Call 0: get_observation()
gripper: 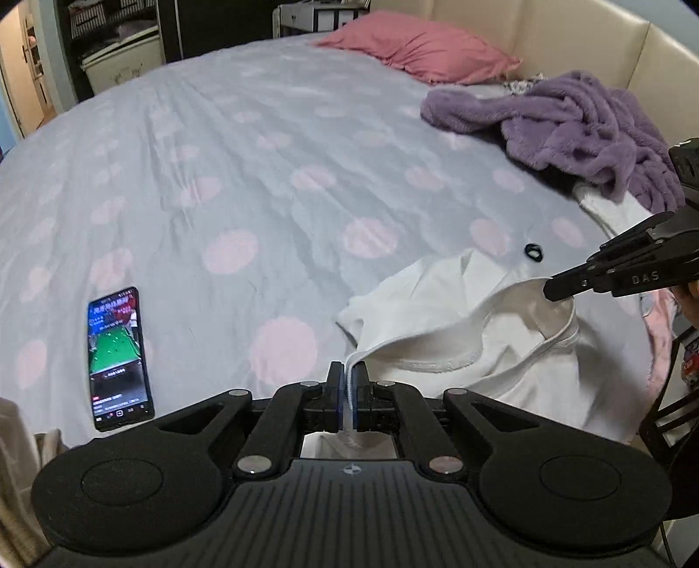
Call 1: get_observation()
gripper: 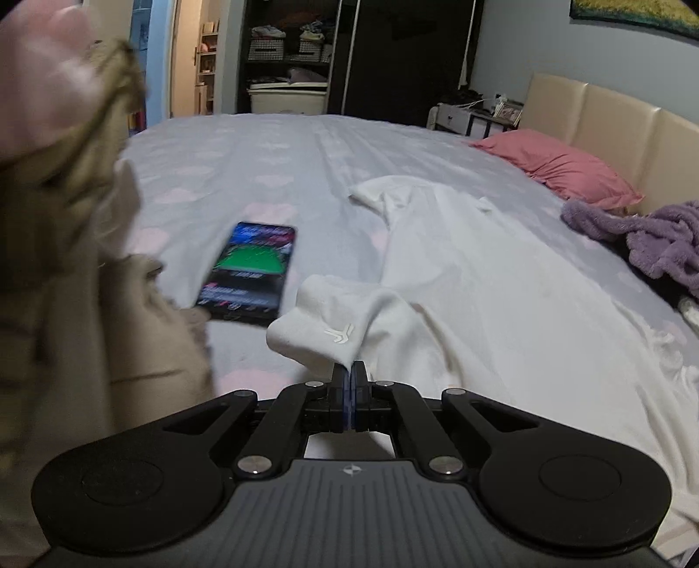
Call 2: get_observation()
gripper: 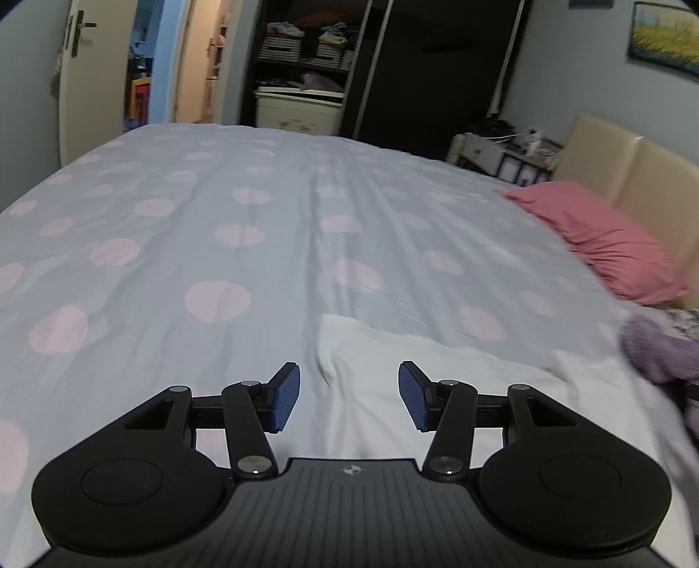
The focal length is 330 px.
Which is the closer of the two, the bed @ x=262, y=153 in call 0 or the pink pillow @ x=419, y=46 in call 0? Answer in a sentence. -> Comparing the bed @ x=262, y=153 in call 0 with the pink pillow @ x=419, y=46 in call 0, the nearer to the camera is the bed.
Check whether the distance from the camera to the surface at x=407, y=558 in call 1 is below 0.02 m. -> no
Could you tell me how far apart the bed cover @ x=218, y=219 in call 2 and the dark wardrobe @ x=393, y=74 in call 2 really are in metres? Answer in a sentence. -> The bed cover @ x=218, y=219 in call 2 and the dark wardrobe @ x=393, y=74 in call 2 are 1.924 m apart.
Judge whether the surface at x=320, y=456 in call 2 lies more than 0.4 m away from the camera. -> no
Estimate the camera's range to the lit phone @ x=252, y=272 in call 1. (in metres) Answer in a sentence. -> The estimated depth of the lit phone @ x=252, y=272 in call 1 from the camera is 0.303 m.
